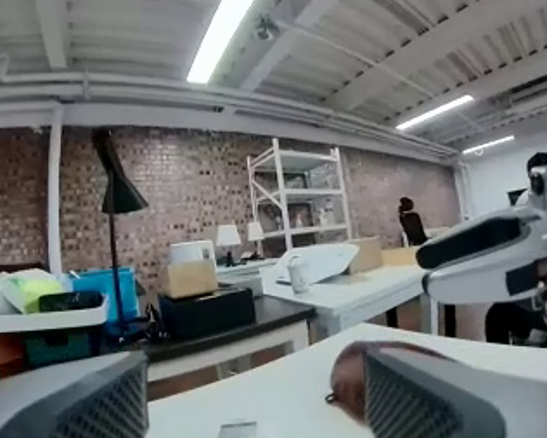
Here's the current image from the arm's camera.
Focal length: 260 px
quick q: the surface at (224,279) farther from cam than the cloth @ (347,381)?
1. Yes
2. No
1.

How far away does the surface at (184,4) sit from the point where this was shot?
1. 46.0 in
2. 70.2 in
2.

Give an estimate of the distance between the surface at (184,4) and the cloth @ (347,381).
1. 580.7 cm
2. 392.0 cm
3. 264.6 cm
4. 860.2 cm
3.

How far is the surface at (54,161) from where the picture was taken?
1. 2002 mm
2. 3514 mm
1.

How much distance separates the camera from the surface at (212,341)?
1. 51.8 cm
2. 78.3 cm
1.

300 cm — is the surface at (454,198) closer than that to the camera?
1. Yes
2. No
2.

